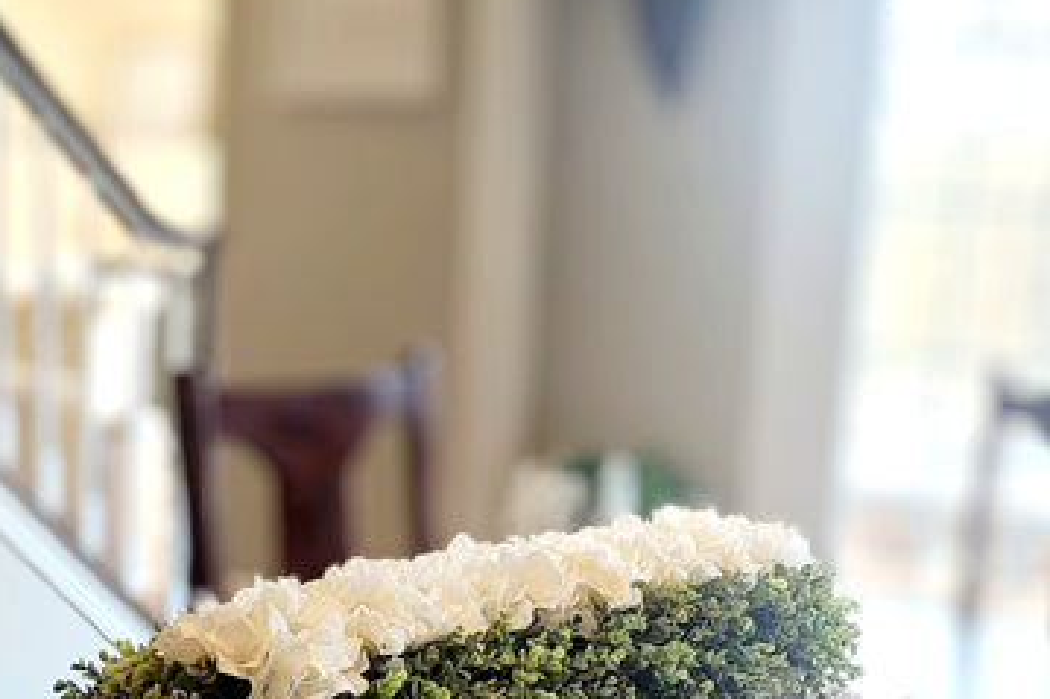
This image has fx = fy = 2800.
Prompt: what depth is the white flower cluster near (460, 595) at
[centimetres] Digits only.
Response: 203

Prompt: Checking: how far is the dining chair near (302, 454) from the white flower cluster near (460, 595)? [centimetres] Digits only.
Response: 139

